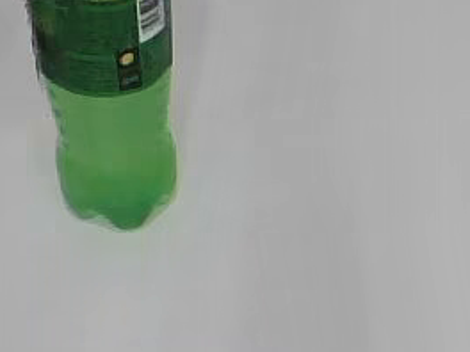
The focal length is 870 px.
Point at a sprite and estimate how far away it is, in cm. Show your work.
Pixel: (98, 61)
Opposite edges: (36, 62), (171, 57)
Apparent span = √((171 - 36)² + (62 - 57)²) = 135 px
Real span ≈ 5.7 cm
Depth = focal length · real span / apparent span = 870 · 5.7 / 135 = 36.7 cm
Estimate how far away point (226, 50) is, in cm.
52.4
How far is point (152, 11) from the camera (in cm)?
34.6
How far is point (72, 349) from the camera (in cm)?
39.7
